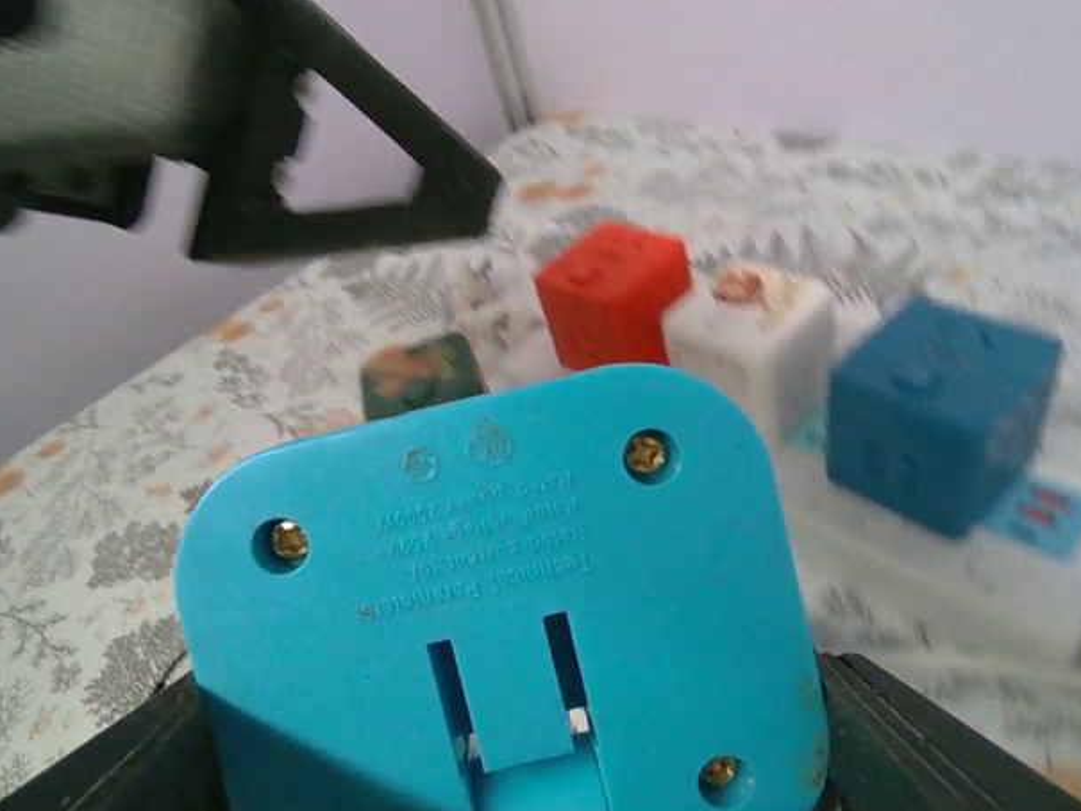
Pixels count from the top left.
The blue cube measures 0.081 m across.
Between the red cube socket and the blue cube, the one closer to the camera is the blue cube.
